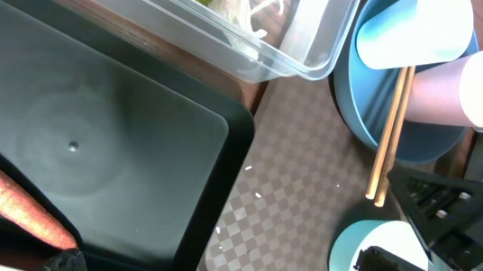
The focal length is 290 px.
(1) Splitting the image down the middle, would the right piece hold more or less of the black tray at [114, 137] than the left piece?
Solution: Less
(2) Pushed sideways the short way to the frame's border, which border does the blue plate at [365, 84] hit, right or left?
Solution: Right
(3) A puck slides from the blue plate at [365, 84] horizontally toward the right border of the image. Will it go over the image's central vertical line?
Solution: No
